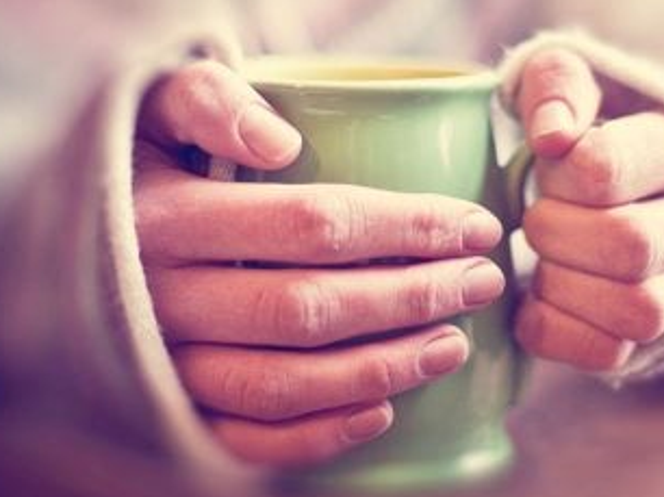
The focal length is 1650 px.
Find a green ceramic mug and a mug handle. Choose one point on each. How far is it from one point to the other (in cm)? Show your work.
Green ceramic mug: at (411, 157), depth ≈ 45.8 cm
Mug handle: at (513, 224), depth ≈ 47.0 cm
Difference in the image plane ≈ 3.5 cm
Depth difference = 47.0 − 45.8 = 1.2 cm
Distance = √(difference in the image plane² + depth difference²) = √(3.5² + 1.2²) = 3.7 cm
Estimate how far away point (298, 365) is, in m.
0.453
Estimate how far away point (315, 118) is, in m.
0.454
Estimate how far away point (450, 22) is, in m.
0.565
